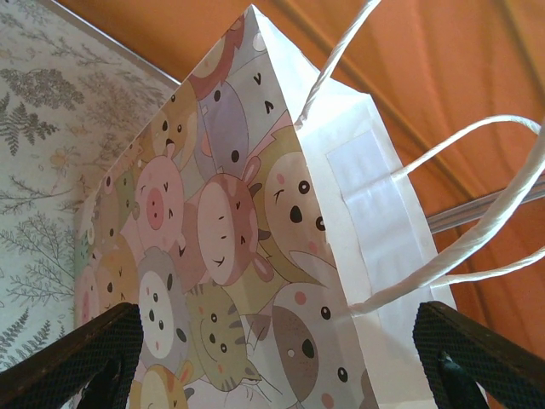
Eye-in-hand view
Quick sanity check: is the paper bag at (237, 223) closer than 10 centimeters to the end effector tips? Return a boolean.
true

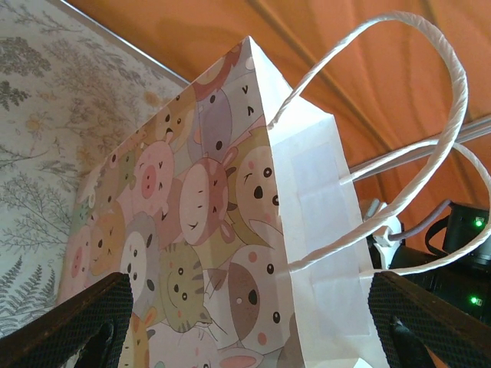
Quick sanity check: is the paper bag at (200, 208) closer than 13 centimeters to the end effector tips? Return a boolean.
true

